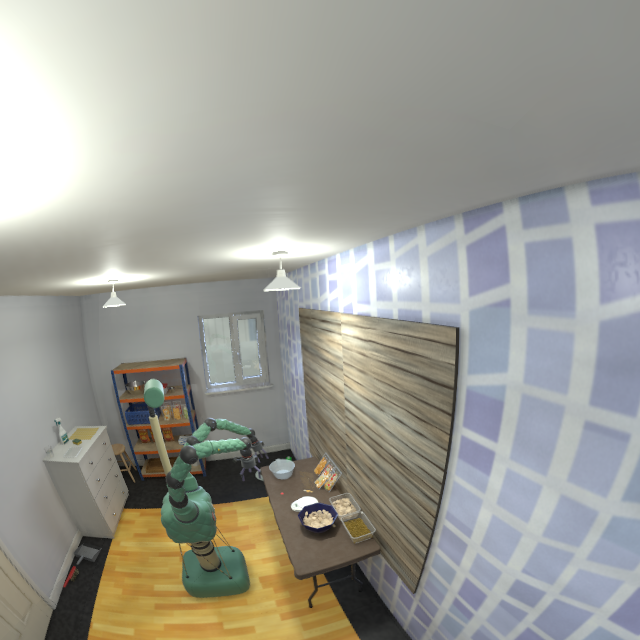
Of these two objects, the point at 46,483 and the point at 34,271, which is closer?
the point at 34,271

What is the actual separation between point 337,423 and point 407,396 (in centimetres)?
89.8

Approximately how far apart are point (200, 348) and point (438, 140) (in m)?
3.423

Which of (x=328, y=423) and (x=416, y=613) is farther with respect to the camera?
(x=328, y=423)

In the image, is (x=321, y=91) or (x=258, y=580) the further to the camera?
(x=258, y=580)

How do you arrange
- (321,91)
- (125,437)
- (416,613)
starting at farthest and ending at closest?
(125,437) > (416,613) > (321,91)

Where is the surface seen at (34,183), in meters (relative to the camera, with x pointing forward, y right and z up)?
(0.245, -0.463, 0.221)

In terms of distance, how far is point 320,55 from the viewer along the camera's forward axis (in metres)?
0.177

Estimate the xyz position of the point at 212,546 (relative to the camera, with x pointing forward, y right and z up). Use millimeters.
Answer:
(1471, -780, -1644)

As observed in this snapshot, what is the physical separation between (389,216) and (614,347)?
27.79 inches

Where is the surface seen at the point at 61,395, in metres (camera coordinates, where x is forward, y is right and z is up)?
(2.000, -2.724, -0.796)

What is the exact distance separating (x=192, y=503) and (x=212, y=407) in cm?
213.7

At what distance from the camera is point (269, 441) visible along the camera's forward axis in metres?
3.645

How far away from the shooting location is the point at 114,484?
6.789 ft

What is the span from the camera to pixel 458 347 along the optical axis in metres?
0.807

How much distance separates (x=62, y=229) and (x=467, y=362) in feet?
3.967

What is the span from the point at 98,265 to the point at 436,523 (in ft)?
6.300

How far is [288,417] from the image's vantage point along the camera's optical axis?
359.5 centimetres

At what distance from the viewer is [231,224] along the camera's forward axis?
0.782 meters

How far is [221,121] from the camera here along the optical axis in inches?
10.68

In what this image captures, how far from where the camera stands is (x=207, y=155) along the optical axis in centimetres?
35.3

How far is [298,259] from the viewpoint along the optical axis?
1802 mm

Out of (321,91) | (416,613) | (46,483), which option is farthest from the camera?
(46,483)
